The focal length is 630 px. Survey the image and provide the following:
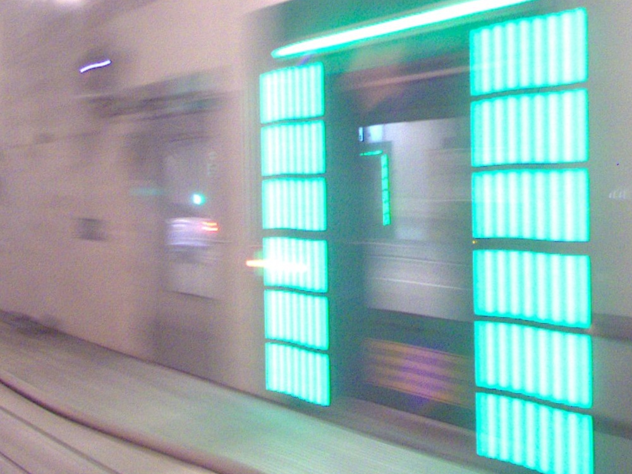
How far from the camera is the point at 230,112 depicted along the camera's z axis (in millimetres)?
4509

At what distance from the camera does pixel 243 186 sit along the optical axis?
175 inches

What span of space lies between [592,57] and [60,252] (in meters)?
5.64

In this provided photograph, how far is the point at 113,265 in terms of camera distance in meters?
5.86

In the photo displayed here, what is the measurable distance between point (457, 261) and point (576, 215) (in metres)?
0.94

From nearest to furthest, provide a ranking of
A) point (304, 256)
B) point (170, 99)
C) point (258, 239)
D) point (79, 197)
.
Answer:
1. point (304, 256)
2. point (258, 239)
3. point (170, 99)
4. point (79, 197)

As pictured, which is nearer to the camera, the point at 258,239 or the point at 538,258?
the point at 538,258

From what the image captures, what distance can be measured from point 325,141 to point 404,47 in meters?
0.78

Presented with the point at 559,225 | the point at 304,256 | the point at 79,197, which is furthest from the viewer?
the point at 79,197

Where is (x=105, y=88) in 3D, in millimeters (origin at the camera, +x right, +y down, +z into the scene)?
(-1799, -1245, 5361)

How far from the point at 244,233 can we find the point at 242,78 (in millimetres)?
1071

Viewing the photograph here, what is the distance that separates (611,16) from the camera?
267 cm

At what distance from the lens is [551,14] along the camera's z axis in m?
2.86

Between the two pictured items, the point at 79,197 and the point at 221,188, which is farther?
the point at 79,197

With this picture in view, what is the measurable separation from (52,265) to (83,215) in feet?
3.14

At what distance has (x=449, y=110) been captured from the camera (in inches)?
144

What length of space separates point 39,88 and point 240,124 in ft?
11.8

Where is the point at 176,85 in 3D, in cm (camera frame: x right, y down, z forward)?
(-104, -109, 462)

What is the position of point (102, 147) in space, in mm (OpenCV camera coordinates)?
(-1992, -815, 5870)

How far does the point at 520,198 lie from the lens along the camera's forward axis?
307 cm

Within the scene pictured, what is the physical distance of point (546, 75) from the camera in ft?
9.46

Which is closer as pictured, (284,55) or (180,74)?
(284,55)

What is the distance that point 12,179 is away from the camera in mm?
7686
